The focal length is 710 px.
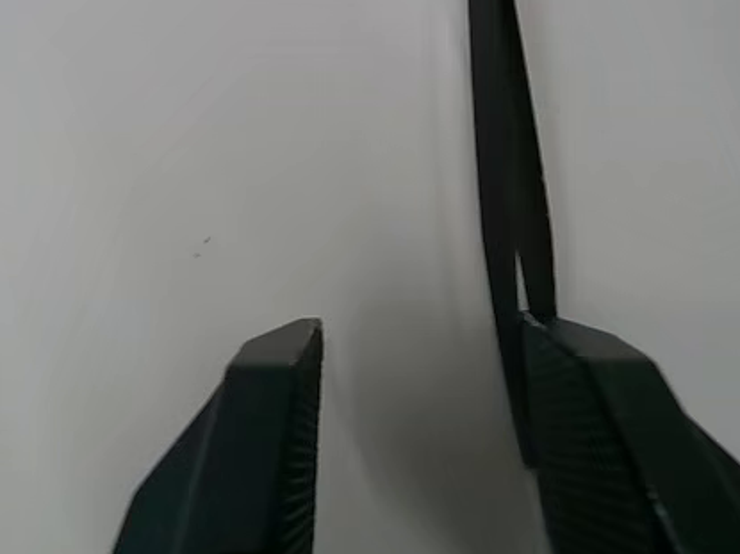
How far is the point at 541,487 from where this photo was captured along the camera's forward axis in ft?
0.29

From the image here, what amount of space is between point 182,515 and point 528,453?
0.184 ft

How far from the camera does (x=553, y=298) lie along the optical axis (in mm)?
109

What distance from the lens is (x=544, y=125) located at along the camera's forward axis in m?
0.12

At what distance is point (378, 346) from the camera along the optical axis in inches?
4.47

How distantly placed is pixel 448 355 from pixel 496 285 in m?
0.01

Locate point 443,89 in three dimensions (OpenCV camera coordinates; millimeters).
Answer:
(13, -34, 127)

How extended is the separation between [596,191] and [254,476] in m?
0.08

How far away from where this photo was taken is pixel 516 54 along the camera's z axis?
4.88 inches

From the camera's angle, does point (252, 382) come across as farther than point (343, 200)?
No

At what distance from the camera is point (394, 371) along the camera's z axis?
0.11 metres

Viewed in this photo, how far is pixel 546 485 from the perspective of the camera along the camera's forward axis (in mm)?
86

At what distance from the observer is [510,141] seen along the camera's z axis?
118 millimetres

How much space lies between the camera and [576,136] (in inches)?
4.64

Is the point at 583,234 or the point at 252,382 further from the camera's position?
the point at 583,234

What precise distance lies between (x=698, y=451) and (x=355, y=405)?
57mm

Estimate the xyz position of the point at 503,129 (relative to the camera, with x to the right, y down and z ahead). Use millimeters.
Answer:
(22, -25, 118)

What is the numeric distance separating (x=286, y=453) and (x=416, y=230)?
0.06 metres

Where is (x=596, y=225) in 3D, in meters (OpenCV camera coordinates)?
(0.036, -0.008, 0.112)

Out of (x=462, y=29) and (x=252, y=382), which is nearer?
(x=252, y=382)
